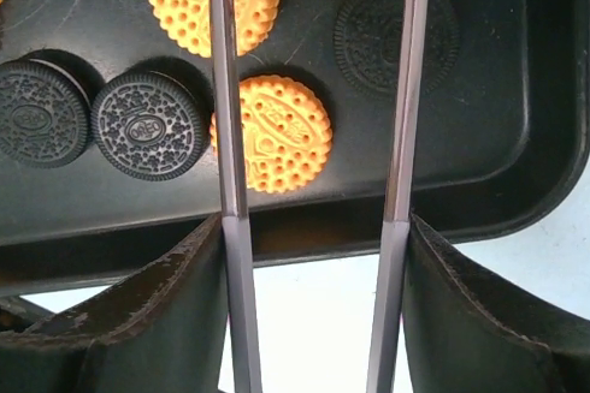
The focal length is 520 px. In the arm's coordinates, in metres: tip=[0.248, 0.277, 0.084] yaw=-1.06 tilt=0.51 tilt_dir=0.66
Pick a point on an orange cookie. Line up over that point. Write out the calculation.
Orange cookie: pixel (285, 132)
Where the gripper would land: (329, 151)
Offset right in the image ≈ -0.017 m
Offset up in the image ≈ 0.007 m
Image right, in the arm's axes = (cos(yaw), sin(yaw)) = (cos(-1.06), sin(-1.06)) = (0.489, -0.872)
Image up, in the arm's axes = (-sin(yaw), cos(yaw)) = (0.872, 0.489)
Move = offset right × image right + offset up × image up = -0.017 × (0.489, -0.872) + 0.007 × (0.872, 0.489) = (-0.002, 0.018) m
Goal = tip + move = (0.248, 0.277) + (-0.002, 0.018) = (0.246, 0.295) m
Length of the move = √((-0.002)² + 0.018²) = 0.018 m
Lined up to begin with (within 0.02 m)? 0.018 < 0.02, so yes
